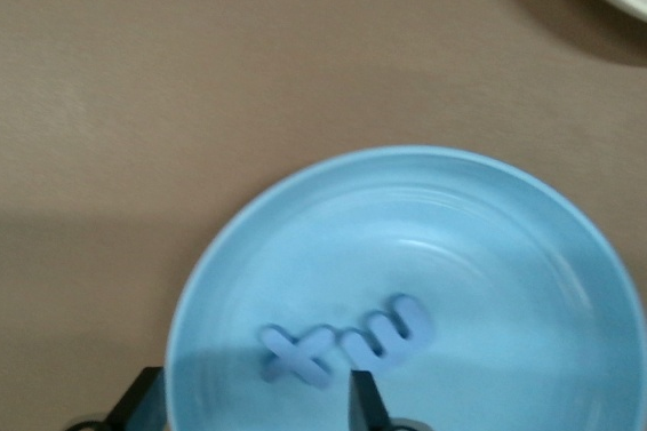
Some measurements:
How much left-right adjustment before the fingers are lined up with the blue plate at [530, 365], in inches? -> My estimate is 5 in to the right.
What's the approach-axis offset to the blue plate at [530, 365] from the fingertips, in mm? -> About 36 mm.
